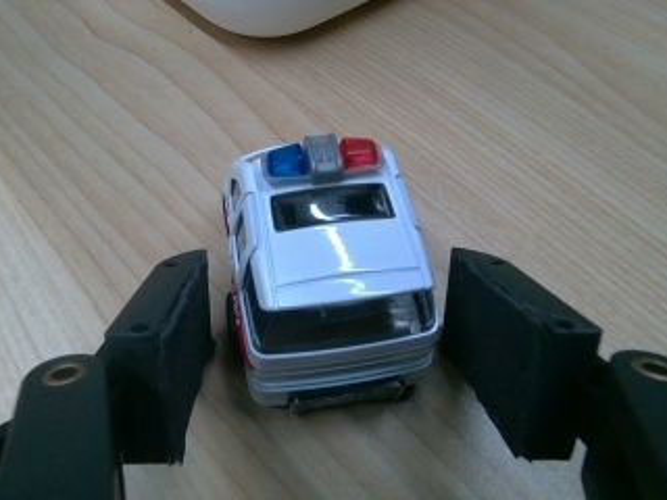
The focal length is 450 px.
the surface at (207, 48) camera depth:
16.0 cm
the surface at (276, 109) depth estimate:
14.6 cm
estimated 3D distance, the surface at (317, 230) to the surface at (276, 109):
7.2 cm
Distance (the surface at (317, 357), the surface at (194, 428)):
3.4 cm
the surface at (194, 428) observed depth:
9.4 cm
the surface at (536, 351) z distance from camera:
6.8 cm
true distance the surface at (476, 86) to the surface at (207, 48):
9.5 cm
